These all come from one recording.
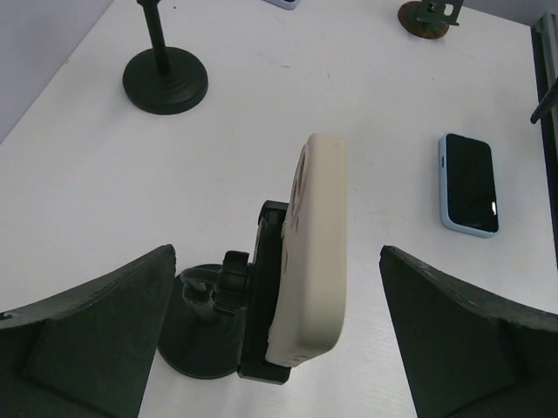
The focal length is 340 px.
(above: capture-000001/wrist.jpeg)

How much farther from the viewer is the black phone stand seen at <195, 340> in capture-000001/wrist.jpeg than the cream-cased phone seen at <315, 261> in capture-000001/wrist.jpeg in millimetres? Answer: around 224 mm
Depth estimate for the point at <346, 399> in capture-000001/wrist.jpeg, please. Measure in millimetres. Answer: around 337 mm
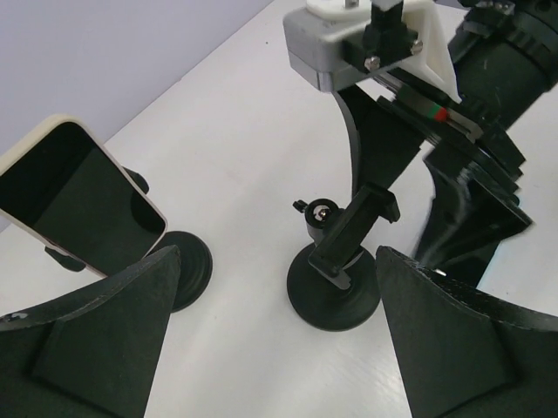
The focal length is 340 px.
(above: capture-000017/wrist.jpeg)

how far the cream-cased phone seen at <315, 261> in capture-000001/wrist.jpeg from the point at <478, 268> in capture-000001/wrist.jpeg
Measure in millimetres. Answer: around 397 mm
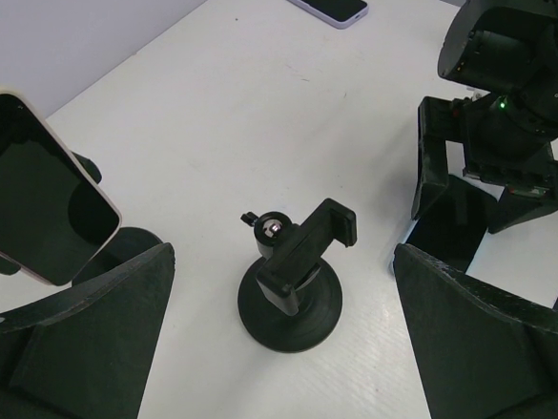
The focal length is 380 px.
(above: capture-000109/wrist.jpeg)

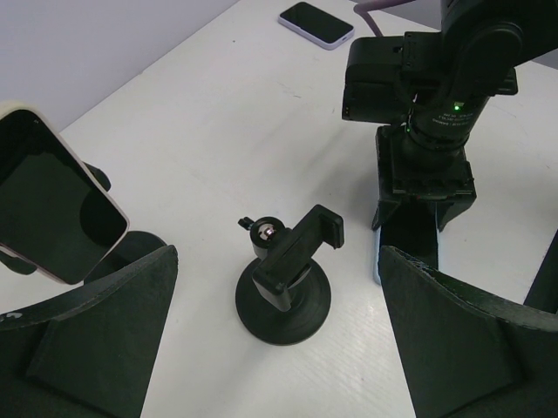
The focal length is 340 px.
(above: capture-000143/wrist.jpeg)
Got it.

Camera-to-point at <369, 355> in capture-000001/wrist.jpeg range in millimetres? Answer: around 357 mm
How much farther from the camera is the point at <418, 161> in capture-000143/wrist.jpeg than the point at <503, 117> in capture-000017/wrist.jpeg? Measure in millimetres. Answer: 168 mm
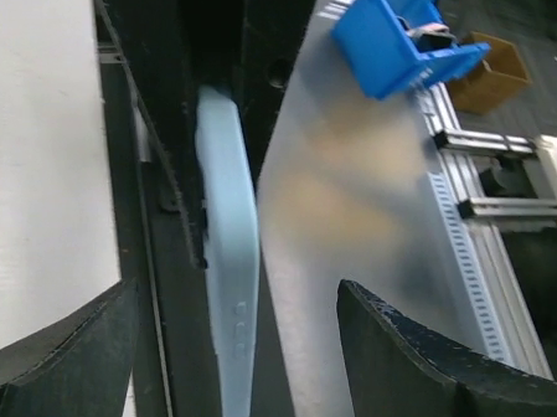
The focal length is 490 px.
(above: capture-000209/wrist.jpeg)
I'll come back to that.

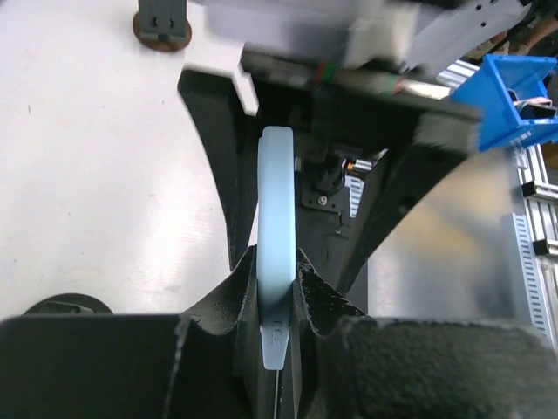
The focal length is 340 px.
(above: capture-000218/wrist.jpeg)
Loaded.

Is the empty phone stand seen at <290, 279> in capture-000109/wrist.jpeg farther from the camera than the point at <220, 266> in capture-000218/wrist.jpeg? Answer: nope
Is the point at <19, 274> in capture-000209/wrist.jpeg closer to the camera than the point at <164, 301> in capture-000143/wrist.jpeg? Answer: nope
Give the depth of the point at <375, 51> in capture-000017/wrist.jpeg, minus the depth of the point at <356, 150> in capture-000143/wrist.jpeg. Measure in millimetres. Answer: -381 mm
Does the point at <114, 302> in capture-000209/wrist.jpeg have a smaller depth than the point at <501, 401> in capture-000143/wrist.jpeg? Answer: nope
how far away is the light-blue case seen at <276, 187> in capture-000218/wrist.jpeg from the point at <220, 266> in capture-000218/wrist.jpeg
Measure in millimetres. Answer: around 362 mm
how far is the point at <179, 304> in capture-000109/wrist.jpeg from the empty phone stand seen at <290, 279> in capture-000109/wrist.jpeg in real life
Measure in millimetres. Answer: around 231 mm
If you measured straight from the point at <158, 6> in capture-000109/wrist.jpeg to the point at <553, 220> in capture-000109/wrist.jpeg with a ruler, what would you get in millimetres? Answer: around 664 mm
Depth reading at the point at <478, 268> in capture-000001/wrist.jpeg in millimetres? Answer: around 417 mm
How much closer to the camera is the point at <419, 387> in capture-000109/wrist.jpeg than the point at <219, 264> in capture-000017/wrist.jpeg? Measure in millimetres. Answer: 100 mm
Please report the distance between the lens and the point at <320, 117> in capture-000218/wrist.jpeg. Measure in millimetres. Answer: around 159 mm
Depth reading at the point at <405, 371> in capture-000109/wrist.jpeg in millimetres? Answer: around 361 mm
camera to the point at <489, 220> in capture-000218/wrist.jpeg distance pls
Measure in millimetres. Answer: around 663 mm
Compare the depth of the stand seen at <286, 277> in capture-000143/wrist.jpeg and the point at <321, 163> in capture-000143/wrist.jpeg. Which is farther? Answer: the point at <321, 163> in capture-000143/wrist.jpeg
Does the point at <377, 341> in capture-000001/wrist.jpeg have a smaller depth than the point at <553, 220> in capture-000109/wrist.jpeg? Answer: yep
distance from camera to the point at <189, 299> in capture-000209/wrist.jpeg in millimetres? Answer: around 498 mm
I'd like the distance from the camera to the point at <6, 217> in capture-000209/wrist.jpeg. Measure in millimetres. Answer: around 439 mm
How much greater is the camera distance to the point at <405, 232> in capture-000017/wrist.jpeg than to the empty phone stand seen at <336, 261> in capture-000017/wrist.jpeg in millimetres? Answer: around 187 mm
